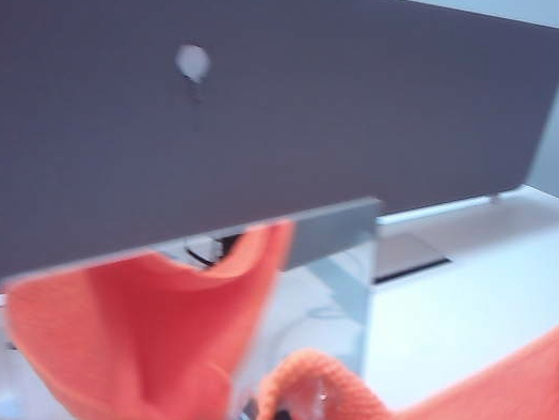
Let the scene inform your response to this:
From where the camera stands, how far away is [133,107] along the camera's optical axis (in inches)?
20.03

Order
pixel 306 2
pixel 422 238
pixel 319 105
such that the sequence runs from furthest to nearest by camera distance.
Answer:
pixel 422 238, pixel 319 105, pixel 306 2

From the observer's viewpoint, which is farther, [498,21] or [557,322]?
[498,21]

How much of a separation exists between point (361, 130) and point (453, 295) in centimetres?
27.2

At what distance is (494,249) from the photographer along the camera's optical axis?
74.0 cm

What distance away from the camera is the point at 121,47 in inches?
18.88

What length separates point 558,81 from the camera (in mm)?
940

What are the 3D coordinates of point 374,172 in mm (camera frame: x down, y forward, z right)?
(-60, 773, 154)

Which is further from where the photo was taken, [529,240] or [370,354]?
[529,240]

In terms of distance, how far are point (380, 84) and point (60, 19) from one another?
42.4cm

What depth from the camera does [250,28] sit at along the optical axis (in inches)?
21.62

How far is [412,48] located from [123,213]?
18.33 inches

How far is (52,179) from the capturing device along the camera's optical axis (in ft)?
1.610

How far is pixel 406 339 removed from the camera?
1.699 ft

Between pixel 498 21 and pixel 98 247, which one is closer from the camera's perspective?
pixel 98 247

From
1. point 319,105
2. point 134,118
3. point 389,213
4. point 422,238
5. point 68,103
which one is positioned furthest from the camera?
point 389,213

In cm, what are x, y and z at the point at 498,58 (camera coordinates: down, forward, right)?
(-26.1, 82.4, 37.7)

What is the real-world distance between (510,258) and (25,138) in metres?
0.656

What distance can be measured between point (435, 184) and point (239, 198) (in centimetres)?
41.9

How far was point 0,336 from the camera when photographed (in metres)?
0.462

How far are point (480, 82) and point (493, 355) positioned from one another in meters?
0.505

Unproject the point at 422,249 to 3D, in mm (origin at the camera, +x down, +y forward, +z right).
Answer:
(59, 710, 214)

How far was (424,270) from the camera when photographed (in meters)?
0.655
